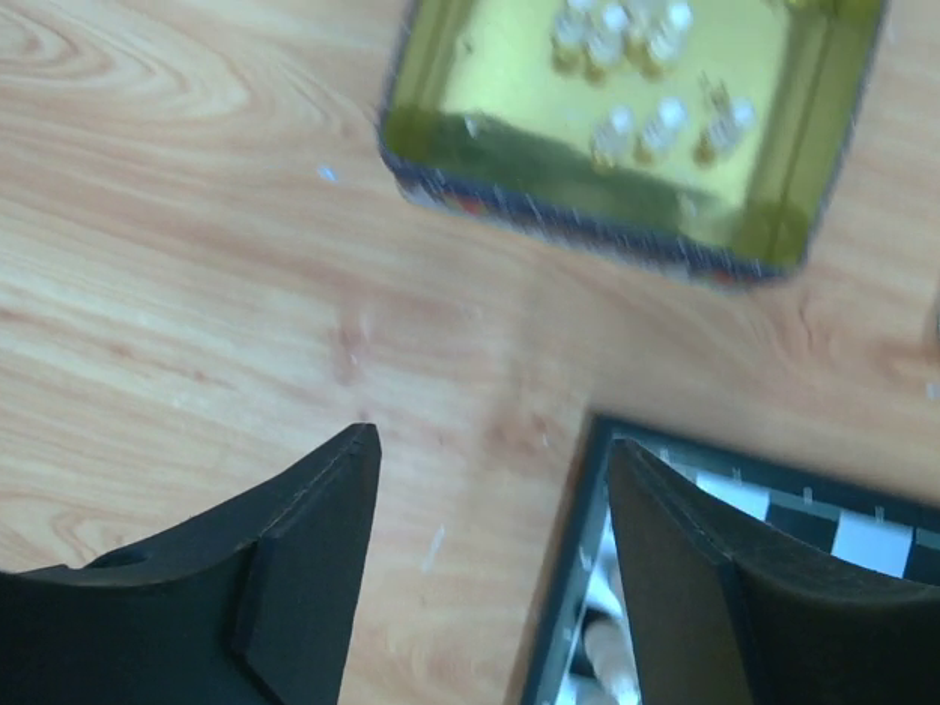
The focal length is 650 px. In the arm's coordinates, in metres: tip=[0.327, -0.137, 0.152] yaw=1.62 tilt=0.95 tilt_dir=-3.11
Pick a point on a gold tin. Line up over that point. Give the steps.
Gold tin: pixel (701, 209)
Spot straight below the gripper: (490, 432)
Offset right in the image ≈ 0.093 m
Offset up in the image ≈ 0.102 m
Image right, in the arm's axes = (cos(yaw), sin(yaw)) = (cos(1.62), sin(1.62)) = (-0.049, 0.999)
Image up, in the arm's axes = (-sin(yaw), cos(yaw)) = (-0.999, -0.049)
Move = offset right * image right + offset up * image up = 0.093 * (-0.049, 0.999) + 0.102 * (-0.999, -0.049) = (-0.106, 0.088) m
New position = tip + move = (0.327, -0.137) + (-0.106, 0.088) = (0.221, -0.049) m
Length of the move = sqrt((-0.106)^2 + 0.088^2) = 0.138 m
Lined up to begin with (within 0.02 m)? 0.138 >= 0.02, so no
